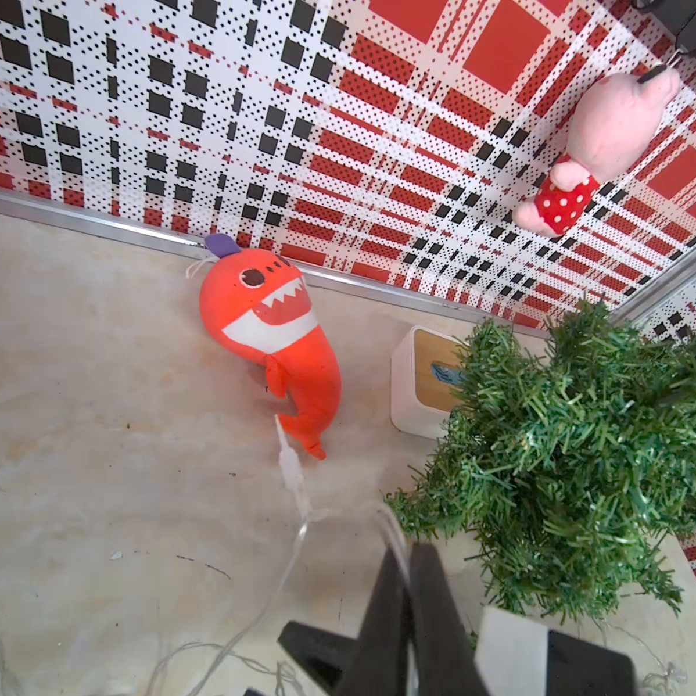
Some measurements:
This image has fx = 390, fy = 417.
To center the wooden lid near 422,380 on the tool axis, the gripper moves 2.0 cm right and 17.0 cm down.
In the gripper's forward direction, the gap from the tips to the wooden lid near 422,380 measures 35.5 cm.
